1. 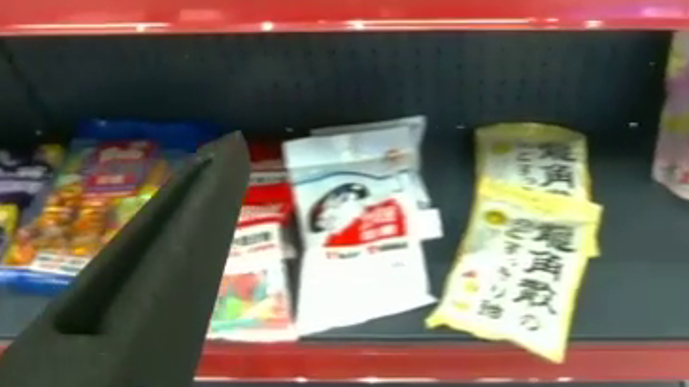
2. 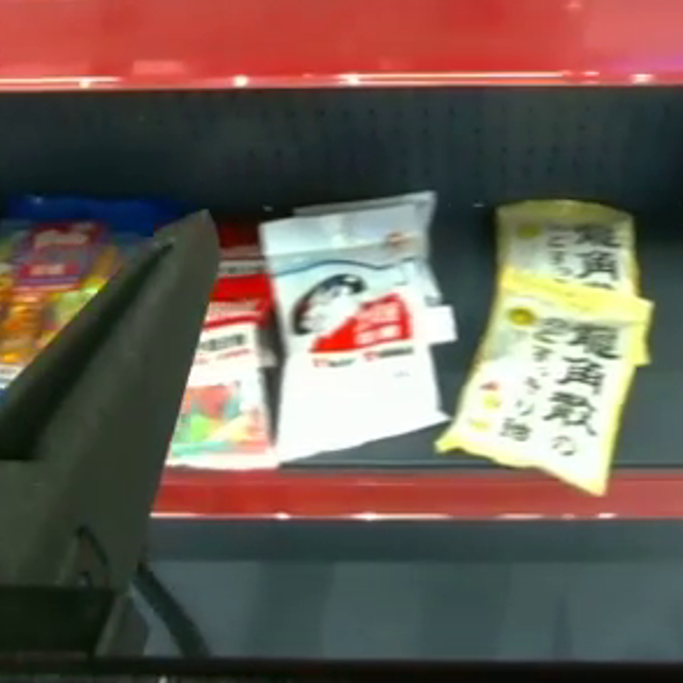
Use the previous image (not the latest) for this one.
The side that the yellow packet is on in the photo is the right.
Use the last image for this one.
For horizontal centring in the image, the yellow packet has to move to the left.
